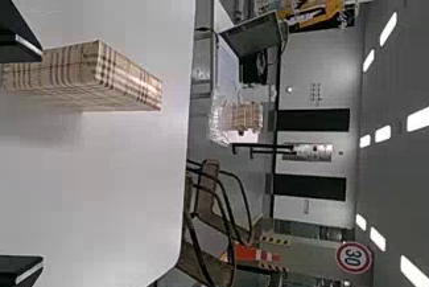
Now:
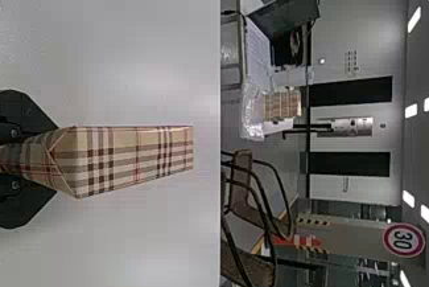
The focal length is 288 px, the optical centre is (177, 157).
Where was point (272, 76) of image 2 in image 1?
[240, 91]
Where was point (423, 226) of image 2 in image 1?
[371, 247]
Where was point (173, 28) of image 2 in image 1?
[155, 26]
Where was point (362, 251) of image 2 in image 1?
[318, 269]
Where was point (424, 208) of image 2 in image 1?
[373, 230]
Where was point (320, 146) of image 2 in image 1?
[284, 168]
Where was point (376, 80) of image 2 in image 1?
[336, 111]
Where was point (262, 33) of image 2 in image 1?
[232, 51]
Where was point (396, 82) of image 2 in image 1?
[353, 115]
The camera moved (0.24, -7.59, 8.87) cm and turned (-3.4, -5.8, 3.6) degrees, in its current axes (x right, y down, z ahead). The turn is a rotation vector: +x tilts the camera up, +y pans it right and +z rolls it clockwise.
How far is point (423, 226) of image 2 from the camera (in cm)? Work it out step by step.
In image 1: (371, 247)
Lens distortion: small
Without the rotation = (371, 247) rotated by (3.4, 5.8, -3.6) degrees = (418, 221)
Shift in x = 418 - 423 = -5 px, too small to triangulate
Depth by eye ~ 635.7 cm
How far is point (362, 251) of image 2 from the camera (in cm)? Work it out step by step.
In image 1: (318, 269)
Lens distortion: small
Without the rotation = (318, 269) rotated by (3.4, 5.8, -3.6) degrees = (359, 245)
Shift in y = 245 - 251 = -6 px, too small to triangulate
Depth by eye ~ 674.3 cm
